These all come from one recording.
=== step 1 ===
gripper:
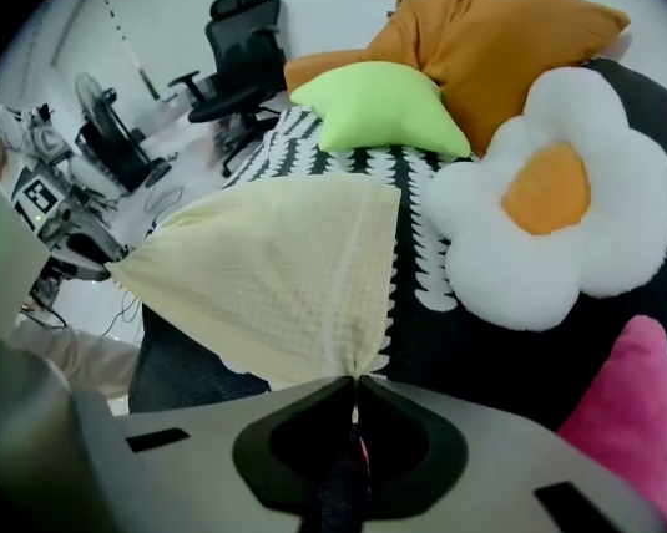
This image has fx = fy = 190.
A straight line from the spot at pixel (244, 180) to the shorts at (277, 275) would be 26.7 centimeters long.
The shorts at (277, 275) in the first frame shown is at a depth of 18.9 centimeters.
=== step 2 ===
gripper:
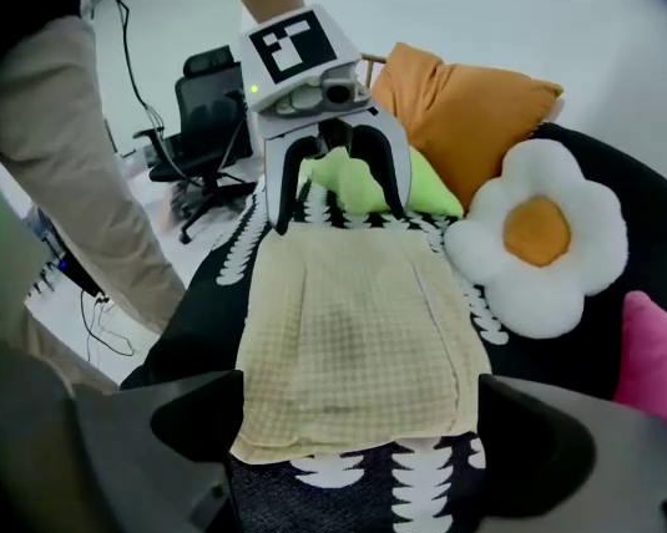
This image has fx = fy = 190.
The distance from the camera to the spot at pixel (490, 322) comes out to 17.7 centimeters.
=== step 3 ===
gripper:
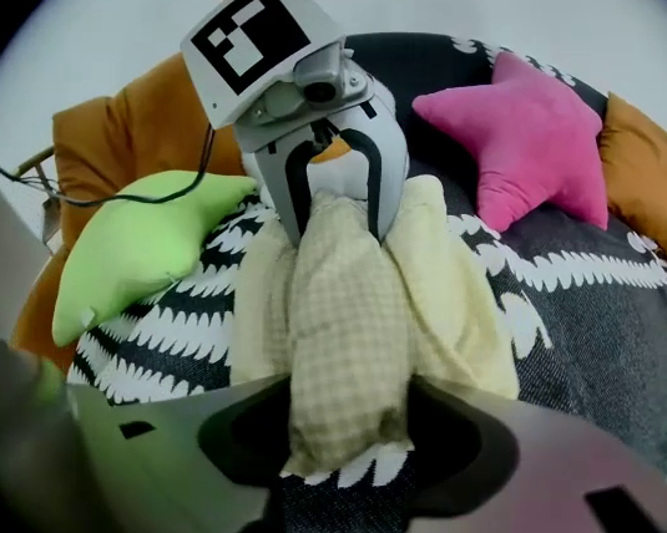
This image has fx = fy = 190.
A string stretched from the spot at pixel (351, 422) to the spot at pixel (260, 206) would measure 28.4 centimeters.
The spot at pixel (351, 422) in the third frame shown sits 6.2 centimeters from the camera.
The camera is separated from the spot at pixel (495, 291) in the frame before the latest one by 18.9 centimeters.
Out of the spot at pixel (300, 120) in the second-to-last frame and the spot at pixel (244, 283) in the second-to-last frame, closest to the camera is the spot at pixel (300, 120) in the second-to-last frame.
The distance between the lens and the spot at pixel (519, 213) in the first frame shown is 14.7 centimeters.
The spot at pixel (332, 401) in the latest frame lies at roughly 6.8 centimeters from the camera.
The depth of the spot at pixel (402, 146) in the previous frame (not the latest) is 14.9 centimeters.
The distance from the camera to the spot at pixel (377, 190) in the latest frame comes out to 12.3 centimeters.
